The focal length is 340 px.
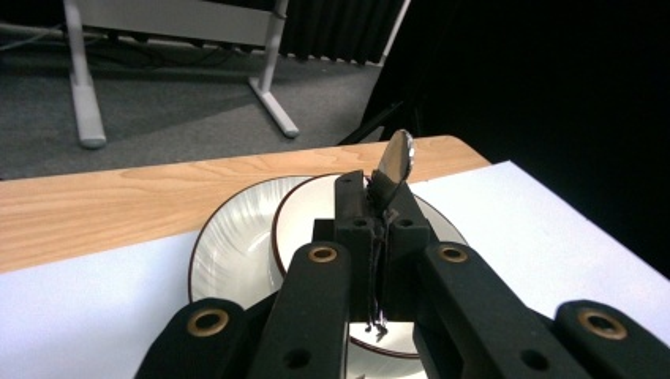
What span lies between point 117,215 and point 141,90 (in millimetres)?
1431

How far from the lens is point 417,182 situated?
0.38m

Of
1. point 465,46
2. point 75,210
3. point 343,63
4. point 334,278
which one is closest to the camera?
point 334,278

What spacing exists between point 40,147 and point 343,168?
1.14m

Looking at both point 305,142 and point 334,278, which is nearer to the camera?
point 334,278

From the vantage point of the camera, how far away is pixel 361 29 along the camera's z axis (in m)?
2.28

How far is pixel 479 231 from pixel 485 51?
0.98 meters

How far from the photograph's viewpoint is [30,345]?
0.519 ft

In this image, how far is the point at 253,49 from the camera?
205.5 cm

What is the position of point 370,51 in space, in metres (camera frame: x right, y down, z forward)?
(0.254, -0.997, 2.459)

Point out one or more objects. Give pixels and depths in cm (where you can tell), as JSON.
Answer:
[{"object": "bowl", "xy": [305, 217], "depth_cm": 19.1}, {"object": "spoon", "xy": [397, 155]}]

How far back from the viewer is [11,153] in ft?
3.29

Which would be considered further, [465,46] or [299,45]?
[299,45]

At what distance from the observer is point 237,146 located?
135.8 centimetres

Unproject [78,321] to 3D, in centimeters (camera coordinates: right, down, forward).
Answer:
(-12.9, 6.6, 17.1)

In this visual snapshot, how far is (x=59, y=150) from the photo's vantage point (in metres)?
1.06

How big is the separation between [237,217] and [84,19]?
4.669ft

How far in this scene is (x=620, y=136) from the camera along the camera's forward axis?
2.667 feet
